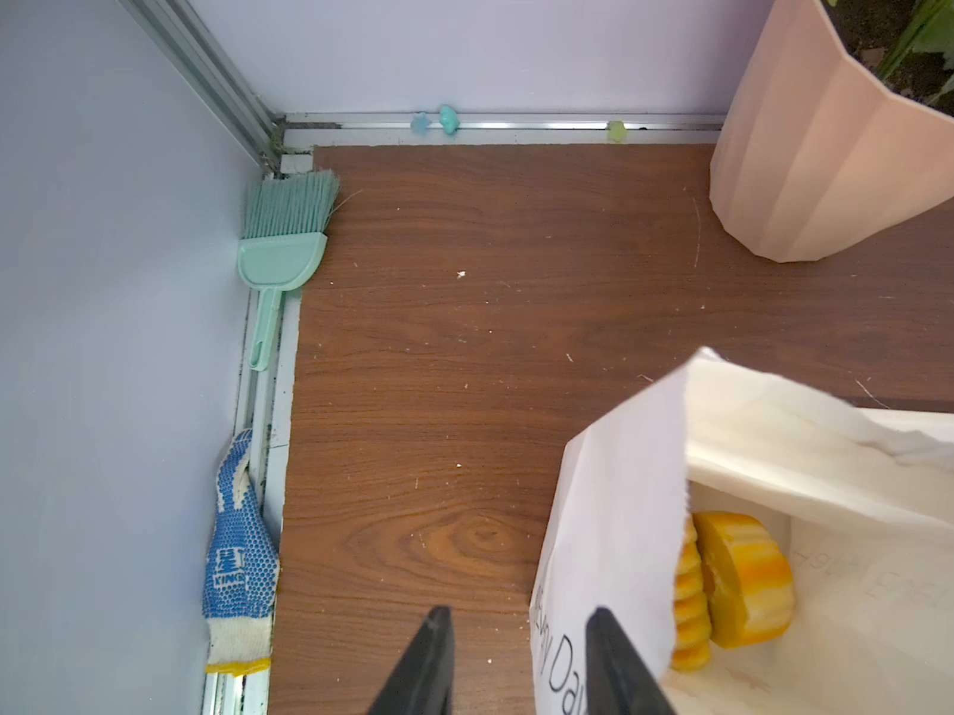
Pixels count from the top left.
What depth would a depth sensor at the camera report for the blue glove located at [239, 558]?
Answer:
It's about 36.9 cm away.
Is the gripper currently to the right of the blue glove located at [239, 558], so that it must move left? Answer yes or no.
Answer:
Yes.
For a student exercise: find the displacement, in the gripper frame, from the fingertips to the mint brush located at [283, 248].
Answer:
24.3 cm to the left, 1.2 cm up and 37.2 cm forward to get there.
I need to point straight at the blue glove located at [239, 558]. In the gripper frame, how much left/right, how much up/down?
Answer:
The in-plane displacement from the gripper axis to the blue glove located at [239, 558] amounts to 25.4 cm to the left and 21.7 cm down.
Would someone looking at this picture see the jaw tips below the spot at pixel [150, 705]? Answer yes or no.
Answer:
No.
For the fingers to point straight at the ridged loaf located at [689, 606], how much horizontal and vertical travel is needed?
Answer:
The offset is 11.9 cm to the right and 16.4 cm down.
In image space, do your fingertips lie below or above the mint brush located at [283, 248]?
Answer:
The fingertips appear below the mint brush located at [283, 248] in the picture.
